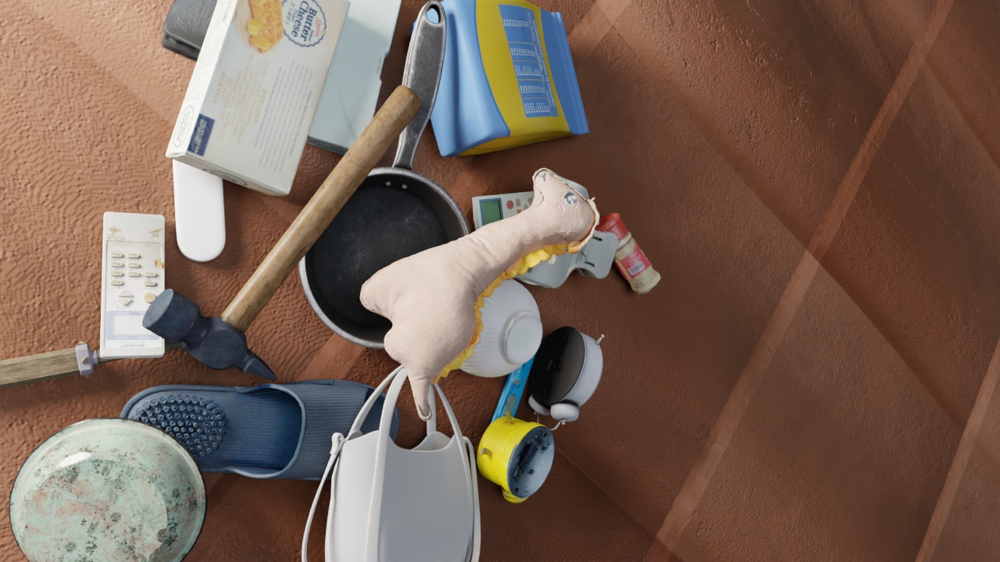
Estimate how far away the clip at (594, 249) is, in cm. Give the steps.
Edges: (582, 185), (530, 284)
True size ~ 13.2 cm
Apparent size = sqrt((582 - 530)**2 + (284 - 185)**2) = 112 px
Focal length ~ 720 px
Distance = focal length * true size / apparent size = 720 * 13.2 / 112 = 84.9 cm
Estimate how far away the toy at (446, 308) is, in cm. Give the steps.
Edges: (554, 172), (389, 356)
True size ~ 25.4 cm
Apparent size = sqrt((554 - 389)**2 + (356 - 172)**2) = 247 px
Distance = focal length * true size / apparent size = 720 * 25.4 / 247 = 74.0 cm
